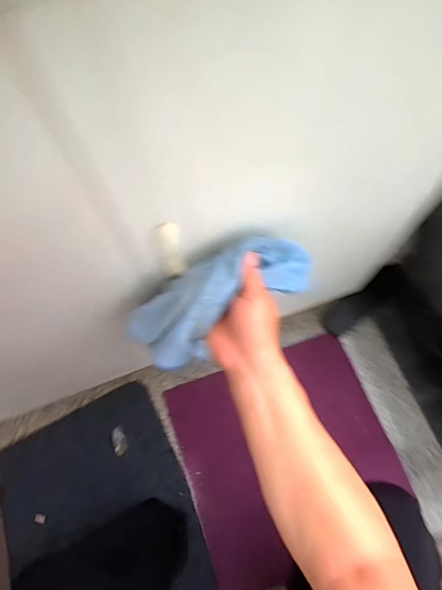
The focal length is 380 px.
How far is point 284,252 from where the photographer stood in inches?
15.38

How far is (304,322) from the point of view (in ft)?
2.917

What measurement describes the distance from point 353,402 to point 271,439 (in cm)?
51.2

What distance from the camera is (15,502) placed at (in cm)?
76.9

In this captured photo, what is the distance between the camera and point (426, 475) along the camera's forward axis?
0.771m

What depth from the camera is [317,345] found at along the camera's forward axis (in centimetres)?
83.4

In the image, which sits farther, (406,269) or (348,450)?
(406,269)

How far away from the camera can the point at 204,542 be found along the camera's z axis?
736mm

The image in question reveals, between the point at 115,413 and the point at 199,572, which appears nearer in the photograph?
the point at 199,572

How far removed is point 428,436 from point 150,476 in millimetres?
589

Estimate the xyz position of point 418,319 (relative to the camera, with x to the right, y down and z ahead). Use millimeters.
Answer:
(457, 58, 869)

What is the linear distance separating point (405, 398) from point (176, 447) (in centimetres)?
50.2

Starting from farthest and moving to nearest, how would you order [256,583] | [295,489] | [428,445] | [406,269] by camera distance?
[406,269], [428,445], [256,583], [295,489]

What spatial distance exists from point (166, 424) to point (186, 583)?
11.32 inches

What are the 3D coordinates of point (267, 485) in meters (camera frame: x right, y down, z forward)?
(0.043, 0.174, 0.344)

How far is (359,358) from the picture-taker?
837mm

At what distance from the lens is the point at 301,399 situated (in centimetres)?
34.8

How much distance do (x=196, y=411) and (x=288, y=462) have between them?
51.7cm

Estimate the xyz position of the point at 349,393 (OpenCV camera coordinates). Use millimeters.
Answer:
(271, 206, 790)

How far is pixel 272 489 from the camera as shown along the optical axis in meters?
0.340

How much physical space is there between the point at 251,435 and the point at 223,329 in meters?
0.103

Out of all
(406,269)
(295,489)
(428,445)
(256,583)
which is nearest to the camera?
(295,489)

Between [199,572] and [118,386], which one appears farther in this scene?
[118,386]
